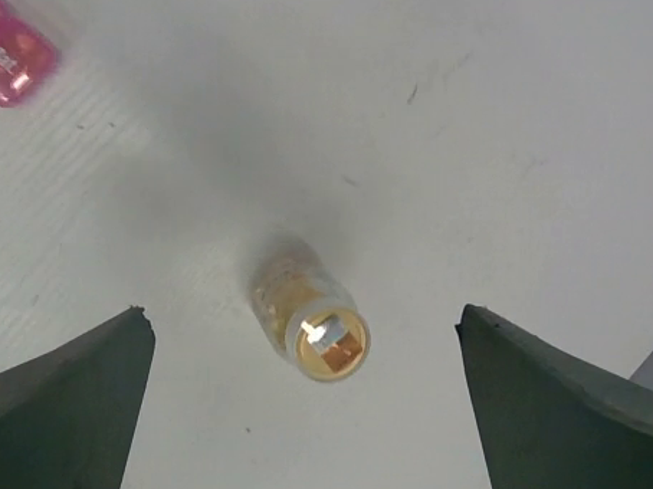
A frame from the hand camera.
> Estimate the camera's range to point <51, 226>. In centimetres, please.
31.0
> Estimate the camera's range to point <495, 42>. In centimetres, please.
37.0
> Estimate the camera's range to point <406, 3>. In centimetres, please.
34.8
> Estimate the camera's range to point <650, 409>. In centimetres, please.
8.0
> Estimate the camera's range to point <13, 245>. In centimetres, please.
30.6
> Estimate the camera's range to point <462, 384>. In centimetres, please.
40.7
